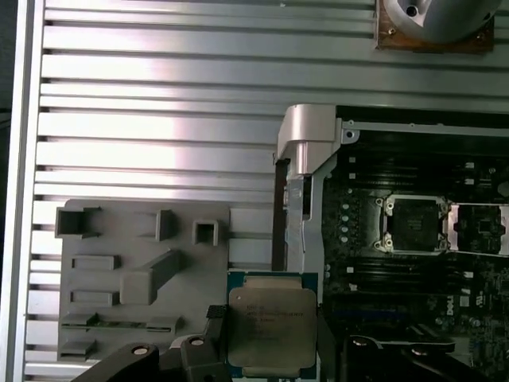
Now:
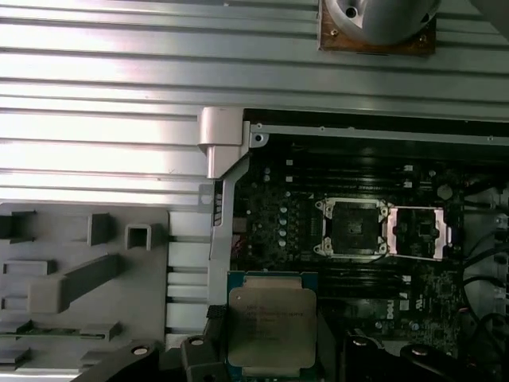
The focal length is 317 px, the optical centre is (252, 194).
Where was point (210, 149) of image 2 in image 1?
[301, 145]
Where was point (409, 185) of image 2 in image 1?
[471, 181]
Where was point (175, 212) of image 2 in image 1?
[235, 208]
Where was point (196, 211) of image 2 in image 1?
[256, 207]
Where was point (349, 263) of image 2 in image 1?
[409, 259]
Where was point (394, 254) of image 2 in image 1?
[455, 250]
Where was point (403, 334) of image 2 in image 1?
[463, 331]
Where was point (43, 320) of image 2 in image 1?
[109, 313]
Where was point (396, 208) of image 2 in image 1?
[457, 204]
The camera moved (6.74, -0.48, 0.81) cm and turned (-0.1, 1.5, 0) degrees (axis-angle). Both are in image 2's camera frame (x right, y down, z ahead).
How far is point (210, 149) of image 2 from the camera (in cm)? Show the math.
Same point in image 1: (301, 145)
Lens distortion: small
Without the rotation = (301, 145) rotated by (0.1, -1.5, 0) degrees = (293, 145)
Disparity in x = 293 − 210 = 83 px
Pixels from centre = 293 − 252 = 41 px
Depth = (focal length × move right − pixels from centre × move ahead) / disparity = (317 × 6.74 − 41 × 0.81) / 83 = (2136.58 − 33.21) / 83 = 2103.37 / 83 = 25.3 cm
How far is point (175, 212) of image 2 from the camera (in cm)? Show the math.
Same point in image 1: (235, 208)
Lens distortion: small
Without the rotation = (235, 208) rotated by (0.1, -1.5, 0) degrees = (227, 207)
Disparity in x = 227 − 175 = 52 px
Pixels from centre = 227 − 252 = -25 px
Depth = (focal length × move right − pixels from centre × move ahead) / disparity = (317 × 6.74 − (-25) × 0.81) / 52 = (2136.58 − (-20.25)) / 52 = 2156.83 / 52 = 41.5 cm
